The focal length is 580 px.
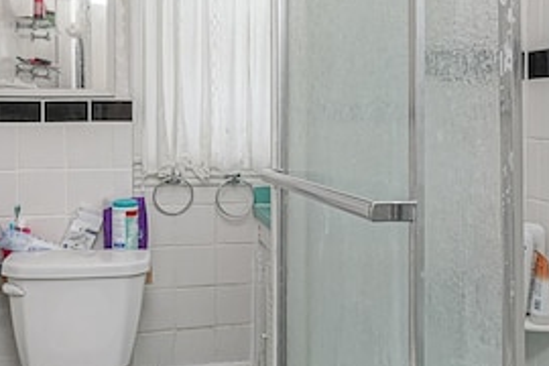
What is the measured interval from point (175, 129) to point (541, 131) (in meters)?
1.30

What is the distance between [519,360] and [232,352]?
1876 mm

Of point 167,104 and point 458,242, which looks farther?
point 167,104

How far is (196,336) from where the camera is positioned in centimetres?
236

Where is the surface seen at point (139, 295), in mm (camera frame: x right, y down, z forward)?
(-439, 356, 1904)

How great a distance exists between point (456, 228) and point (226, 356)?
6.01ft

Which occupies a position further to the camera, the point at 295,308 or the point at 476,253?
the point at 295,308

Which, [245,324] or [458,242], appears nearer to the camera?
[458,242]

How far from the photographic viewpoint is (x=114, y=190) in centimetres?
213

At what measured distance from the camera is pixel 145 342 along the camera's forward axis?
231 centimetres

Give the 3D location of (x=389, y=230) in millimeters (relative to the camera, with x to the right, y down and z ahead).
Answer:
(165, 66, 860)

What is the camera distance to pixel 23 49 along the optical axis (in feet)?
6.50

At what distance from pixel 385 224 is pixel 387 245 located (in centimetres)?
3

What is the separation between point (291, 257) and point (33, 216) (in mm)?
1093

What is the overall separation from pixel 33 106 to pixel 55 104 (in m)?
0.08

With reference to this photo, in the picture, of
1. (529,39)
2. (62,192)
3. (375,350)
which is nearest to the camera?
(375,350)

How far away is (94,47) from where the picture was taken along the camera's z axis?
2.04 meters

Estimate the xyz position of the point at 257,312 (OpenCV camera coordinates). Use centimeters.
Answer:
(-7, 48, 227)

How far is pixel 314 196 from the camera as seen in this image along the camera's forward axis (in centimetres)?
107

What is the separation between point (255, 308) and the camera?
2.29 m

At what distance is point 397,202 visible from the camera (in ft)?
2.49

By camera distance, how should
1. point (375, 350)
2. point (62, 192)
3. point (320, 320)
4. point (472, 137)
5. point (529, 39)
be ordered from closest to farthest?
point (472, 137) → point (375, 350) → point (320, 320) → point (529, 39) → point (62, 192)

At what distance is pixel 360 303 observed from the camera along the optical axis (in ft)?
3.28
